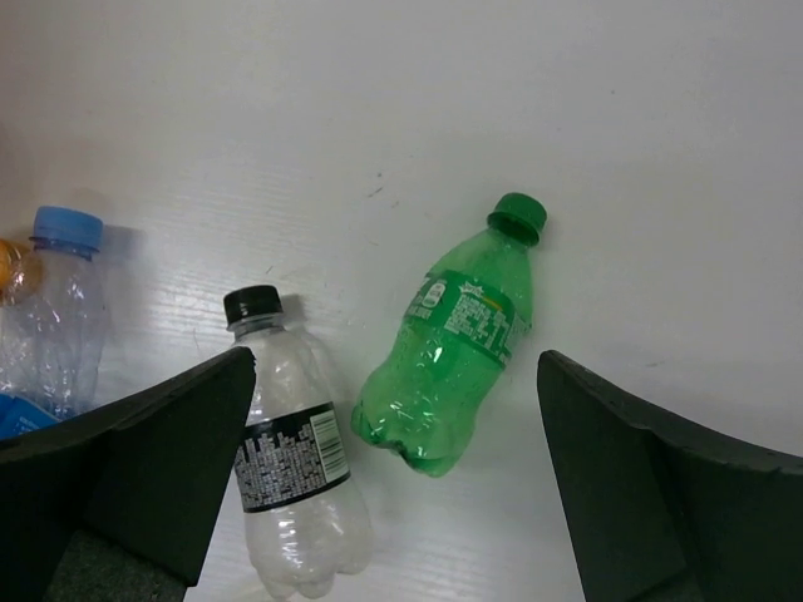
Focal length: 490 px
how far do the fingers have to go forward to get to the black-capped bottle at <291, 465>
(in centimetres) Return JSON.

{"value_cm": 0.7}

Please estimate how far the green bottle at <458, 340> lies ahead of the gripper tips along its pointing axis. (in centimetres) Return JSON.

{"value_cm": 5.5}

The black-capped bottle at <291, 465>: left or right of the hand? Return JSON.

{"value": "left"}

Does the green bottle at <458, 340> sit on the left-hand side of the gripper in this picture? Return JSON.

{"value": false}

